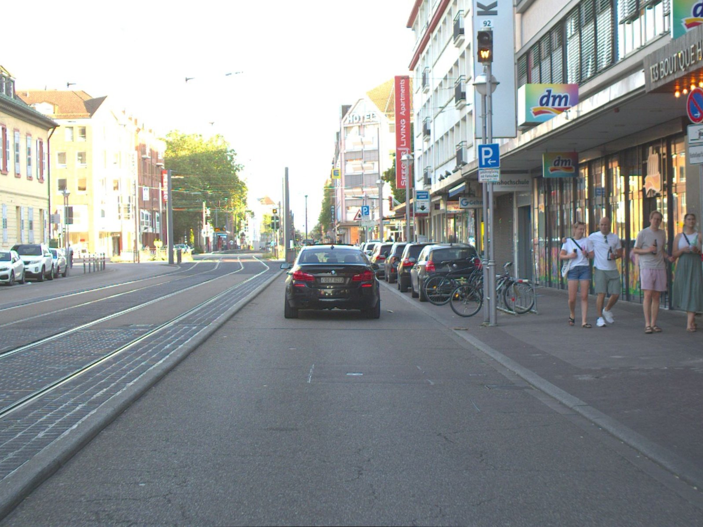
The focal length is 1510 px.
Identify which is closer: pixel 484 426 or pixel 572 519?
pixel 572 519

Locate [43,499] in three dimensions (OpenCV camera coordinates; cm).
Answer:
(-184, 139, 895)

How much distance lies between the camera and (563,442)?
11.5m

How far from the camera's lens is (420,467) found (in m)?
10.2

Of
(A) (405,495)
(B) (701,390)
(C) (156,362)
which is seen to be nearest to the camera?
(A) (405,495)

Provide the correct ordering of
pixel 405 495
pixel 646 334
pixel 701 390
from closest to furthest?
1. pixel 405 495
2. pixel 701 390
3. pixel 646 334

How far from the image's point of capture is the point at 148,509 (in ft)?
28.1

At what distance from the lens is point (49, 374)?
54.6 feet

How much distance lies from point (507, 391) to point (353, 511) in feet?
24.4

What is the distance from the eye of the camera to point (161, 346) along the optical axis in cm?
2042

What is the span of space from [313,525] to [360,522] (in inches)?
11.4

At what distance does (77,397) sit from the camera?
549 inches

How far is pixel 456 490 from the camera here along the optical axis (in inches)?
361

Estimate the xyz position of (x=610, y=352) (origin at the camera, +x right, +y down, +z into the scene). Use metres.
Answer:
(3.41, 1.16, 19.85)

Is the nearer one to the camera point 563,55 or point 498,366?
point 498,366

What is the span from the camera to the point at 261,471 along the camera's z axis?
10.1 metres

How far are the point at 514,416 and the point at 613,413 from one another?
86 cm

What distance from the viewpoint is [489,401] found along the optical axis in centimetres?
1473

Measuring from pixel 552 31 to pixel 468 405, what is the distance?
3125cm

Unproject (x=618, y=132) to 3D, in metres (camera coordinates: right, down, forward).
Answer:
(5.24, -2.54, 29.61)

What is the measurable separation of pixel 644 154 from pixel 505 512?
2684 cm

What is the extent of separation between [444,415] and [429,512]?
16.3ft

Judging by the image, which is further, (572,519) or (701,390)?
(701,390)
